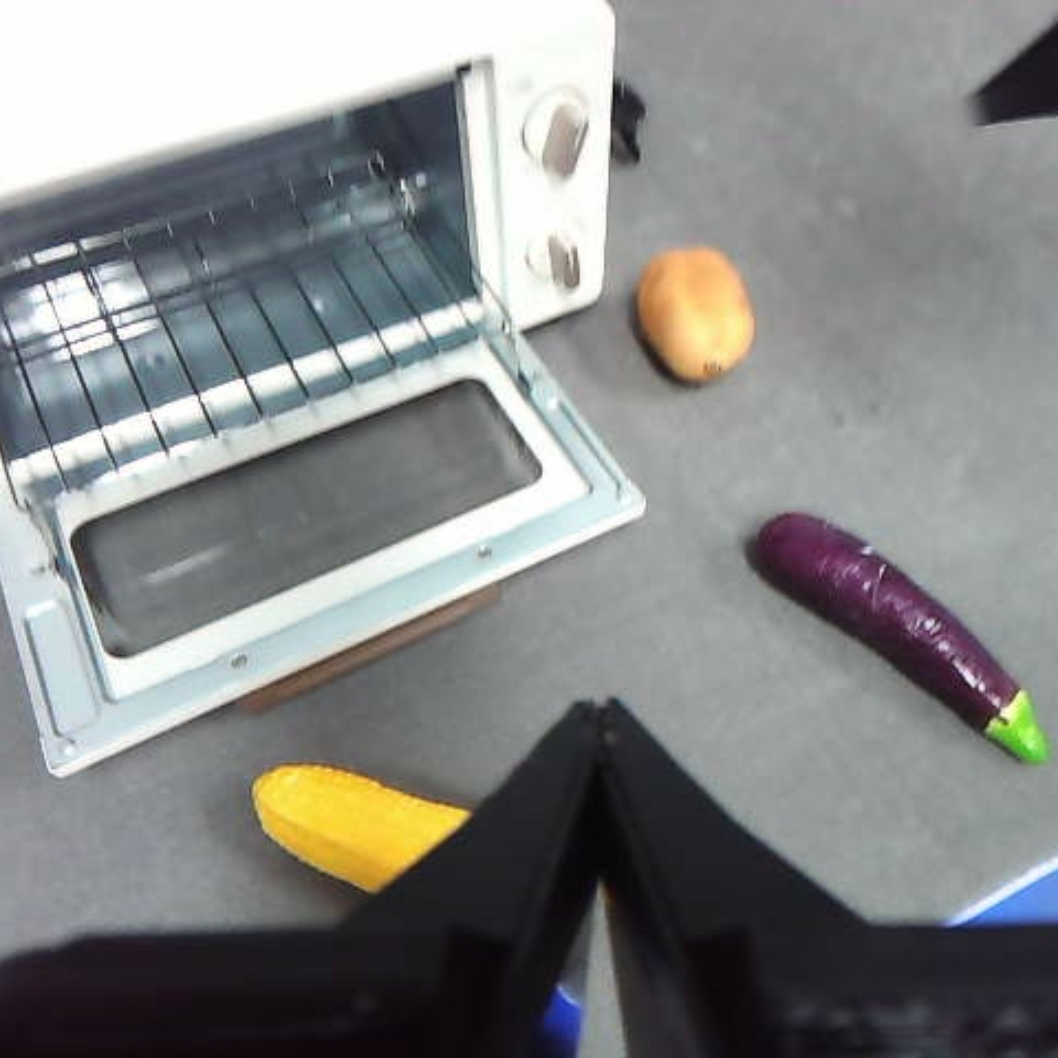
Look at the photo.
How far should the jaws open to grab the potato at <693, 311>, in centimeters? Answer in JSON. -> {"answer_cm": 6.8}
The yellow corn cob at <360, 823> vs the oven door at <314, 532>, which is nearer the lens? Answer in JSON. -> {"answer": "yellow corn cob"}
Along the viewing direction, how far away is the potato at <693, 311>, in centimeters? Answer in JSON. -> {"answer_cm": 56.7}
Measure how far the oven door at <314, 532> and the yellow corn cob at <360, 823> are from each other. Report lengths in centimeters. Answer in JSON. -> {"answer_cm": 18.7}
